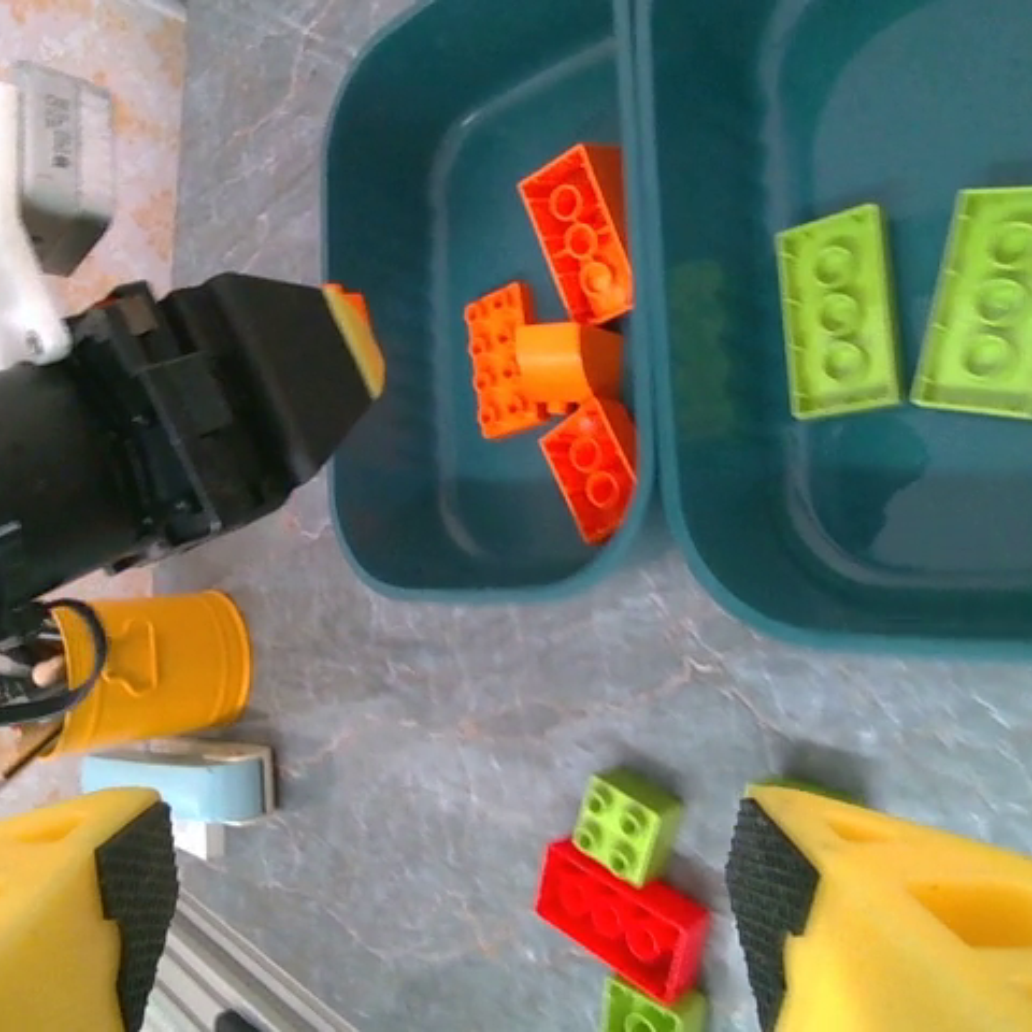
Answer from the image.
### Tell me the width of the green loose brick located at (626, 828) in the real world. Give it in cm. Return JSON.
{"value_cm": 3.7}

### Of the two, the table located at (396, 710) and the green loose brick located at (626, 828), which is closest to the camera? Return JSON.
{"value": "green loose brick"}

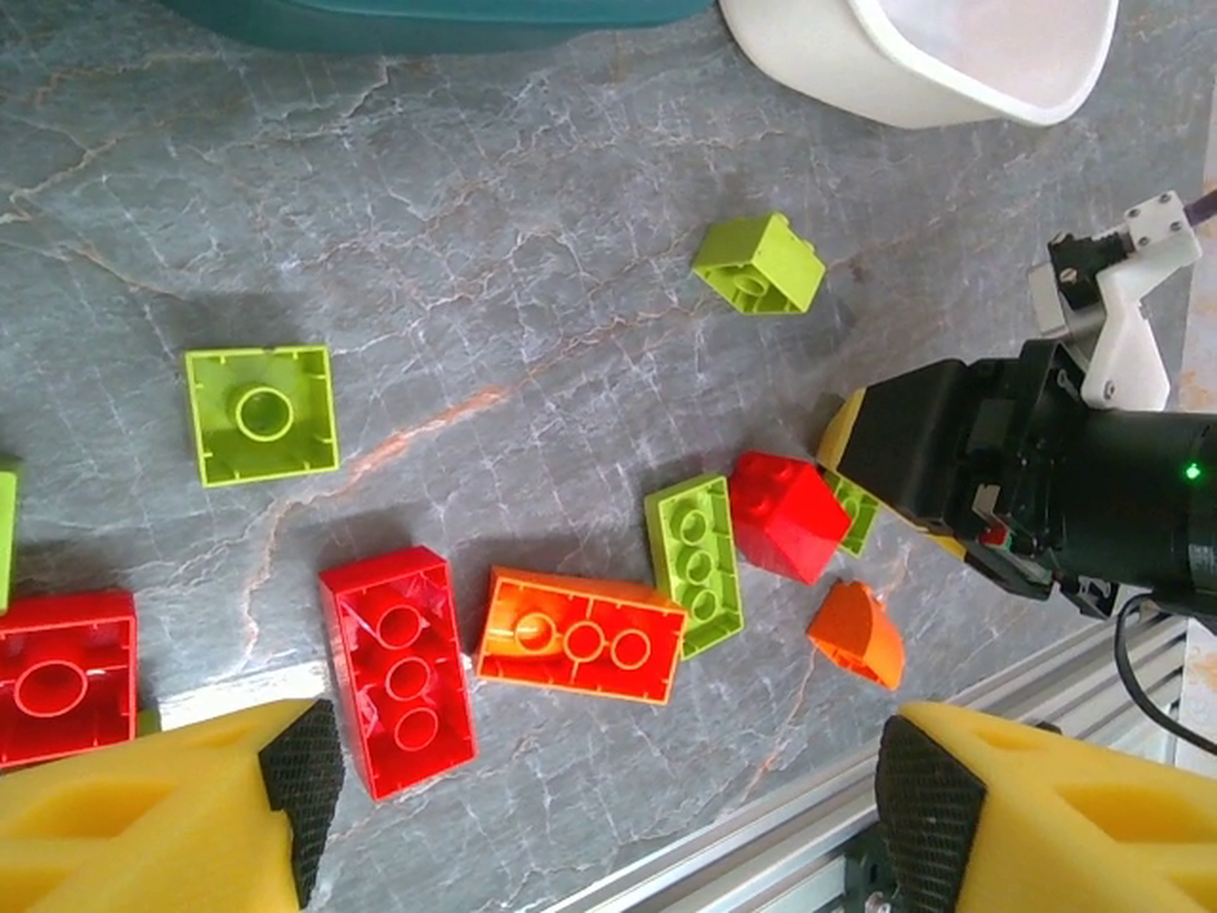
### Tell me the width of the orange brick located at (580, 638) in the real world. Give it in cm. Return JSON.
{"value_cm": 3.6}

